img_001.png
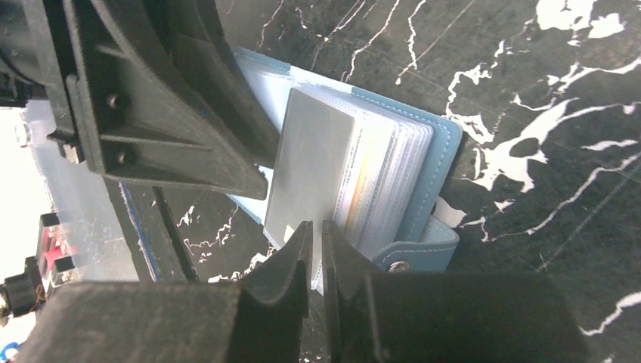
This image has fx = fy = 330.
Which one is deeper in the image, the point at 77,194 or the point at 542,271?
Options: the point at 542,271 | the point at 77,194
the point at 77,194
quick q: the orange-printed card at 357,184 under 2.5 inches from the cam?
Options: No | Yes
No
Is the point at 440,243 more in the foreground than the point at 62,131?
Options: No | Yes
Yes
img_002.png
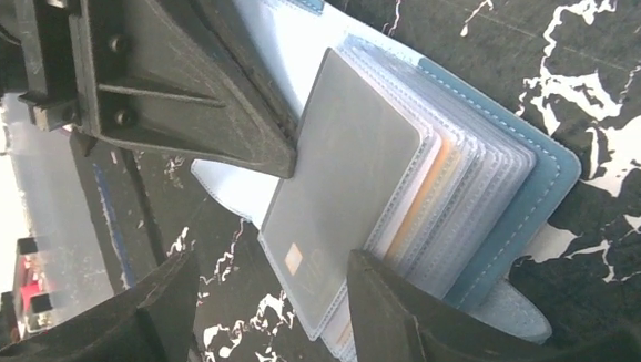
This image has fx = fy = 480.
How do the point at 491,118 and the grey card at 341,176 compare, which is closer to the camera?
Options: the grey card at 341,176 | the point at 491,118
the point at 491,118
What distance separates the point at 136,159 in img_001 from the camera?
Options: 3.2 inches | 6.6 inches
6.6 inches
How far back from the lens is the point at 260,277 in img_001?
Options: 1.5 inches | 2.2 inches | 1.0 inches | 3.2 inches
3.2 inches
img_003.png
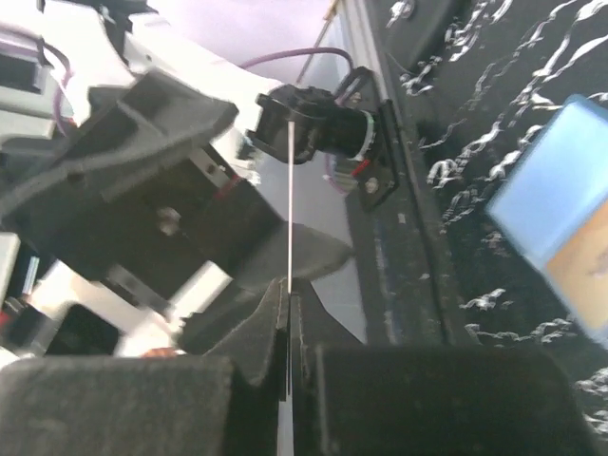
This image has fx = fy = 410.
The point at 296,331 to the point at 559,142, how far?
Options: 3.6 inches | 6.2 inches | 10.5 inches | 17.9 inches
10.5 inches
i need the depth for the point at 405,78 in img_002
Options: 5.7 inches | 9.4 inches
5.7 inches
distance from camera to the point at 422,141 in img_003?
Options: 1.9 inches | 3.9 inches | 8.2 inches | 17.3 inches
17.3 inches
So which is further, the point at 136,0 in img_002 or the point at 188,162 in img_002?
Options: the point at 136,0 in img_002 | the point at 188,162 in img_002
the point at 188,162 in img_002
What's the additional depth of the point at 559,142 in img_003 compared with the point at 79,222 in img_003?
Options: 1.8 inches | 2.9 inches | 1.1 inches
2.9 inches
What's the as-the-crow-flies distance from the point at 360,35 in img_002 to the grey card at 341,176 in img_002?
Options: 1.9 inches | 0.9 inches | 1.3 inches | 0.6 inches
1.9 inches
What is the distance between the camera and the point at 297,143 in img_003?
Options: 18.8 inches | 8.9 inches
18.8 inches
